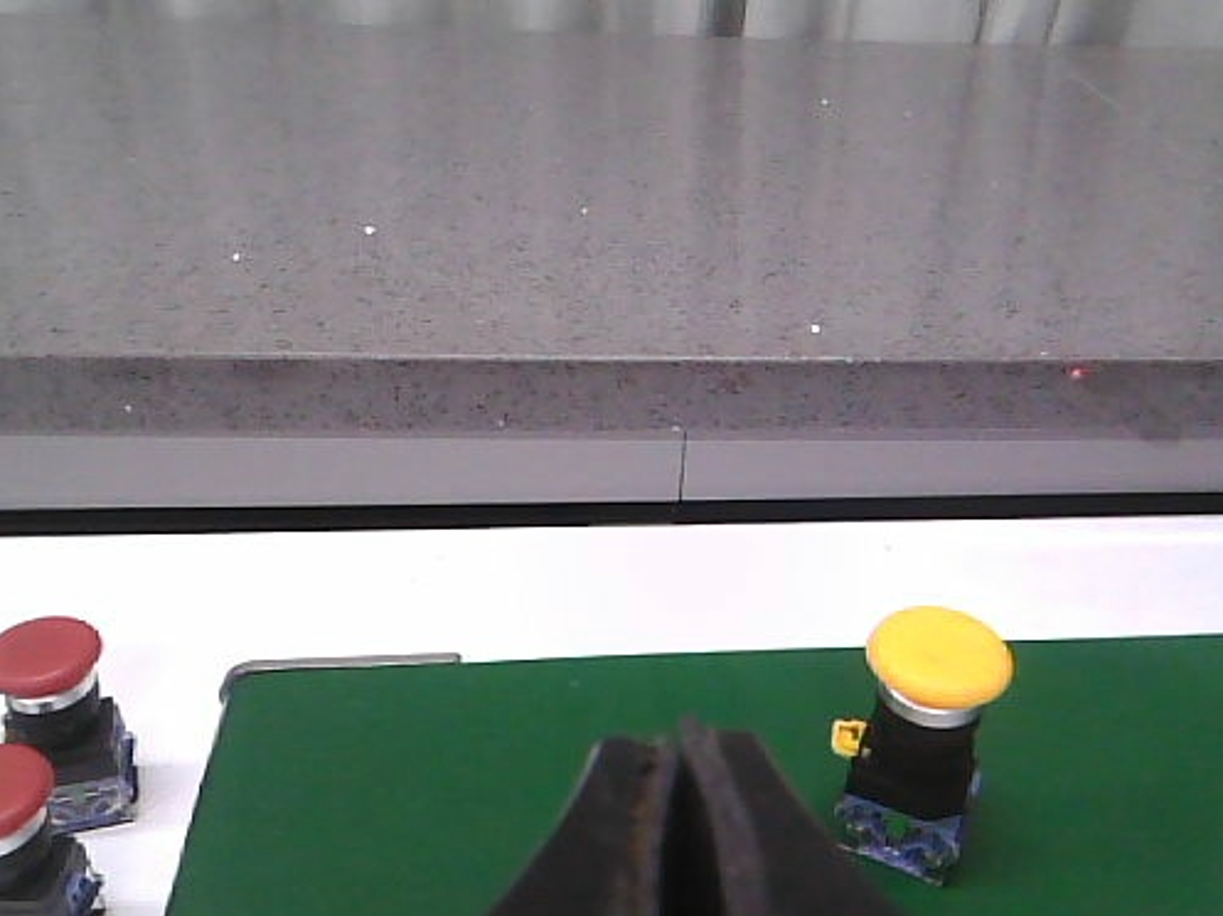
For the yellow button located at [943, 658], the width is 39 millimetres.
